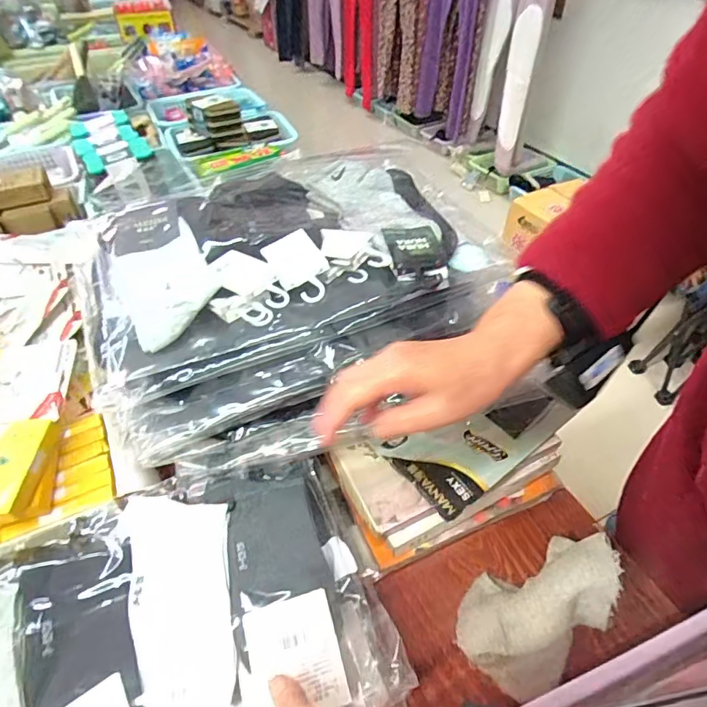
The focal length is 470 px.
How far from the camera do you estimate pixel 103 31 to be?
6.923ft

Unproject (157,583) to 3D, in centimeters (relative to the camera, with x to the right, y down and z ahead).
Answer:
(-16.6, 19.6, 39.7)

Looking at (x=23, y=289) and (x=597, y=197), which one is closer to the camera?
(x=597, y=197)

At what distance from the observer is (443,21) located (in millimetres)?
2069

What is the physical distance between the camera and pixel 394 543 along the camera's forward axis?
1.590 ft

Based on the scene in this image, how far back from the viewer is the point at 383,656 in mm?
368

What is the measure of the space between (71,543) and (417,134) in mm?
2476

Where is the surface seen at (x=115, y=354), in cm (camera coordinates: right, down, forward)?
(-20.3, 0.1, 39.8)

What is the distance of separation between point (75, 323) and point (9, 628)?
33.7 centimetres

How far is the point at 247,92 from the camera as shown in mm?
1475

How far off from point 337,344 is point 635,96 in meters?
2.071

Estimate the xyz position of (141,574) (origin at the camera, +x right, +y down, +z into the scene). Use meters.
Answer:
(-0.181, 0.189, 0.399)

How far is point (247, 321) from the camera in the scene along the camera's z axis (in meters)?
0.428

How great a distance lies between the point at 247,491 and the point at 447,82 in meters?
2.423

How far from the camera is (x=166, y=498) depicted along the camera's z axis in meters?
0.456

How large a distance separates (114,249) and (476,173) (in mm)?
2013

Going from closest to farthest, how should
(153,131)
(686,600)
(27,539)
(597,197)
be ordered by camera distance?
1. (597,197)
2. (27,539)
3. (686,600)
4. (153,131)

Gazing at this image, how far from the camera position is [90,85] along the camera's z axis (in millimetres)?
1391

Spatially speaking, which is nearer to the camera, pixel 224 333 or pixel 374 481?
pixel 224 333

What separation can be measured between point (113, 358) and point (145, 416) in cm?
5.6

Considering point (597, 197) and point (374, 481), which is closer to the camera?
point (597, 197)

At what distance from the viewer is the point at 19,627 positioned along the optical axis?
367 millimetres

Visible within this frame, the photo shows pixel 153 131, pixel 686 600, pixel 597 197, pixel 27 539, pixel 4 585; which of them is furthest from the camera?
pixel 153 131
